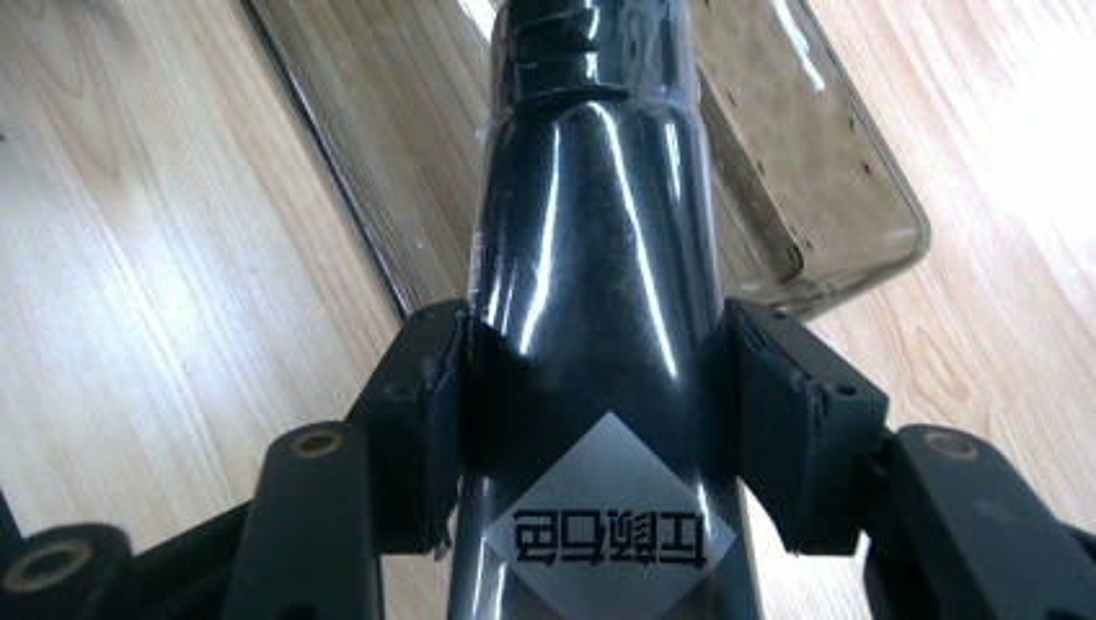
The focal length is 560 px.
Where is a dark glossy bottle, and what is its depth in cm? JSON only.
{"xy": [603, 536], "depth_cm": 7.7}
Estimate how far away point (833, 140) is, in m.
0.188
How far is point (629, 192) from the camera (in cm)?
8.6
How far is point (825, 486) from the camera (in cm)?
7.2
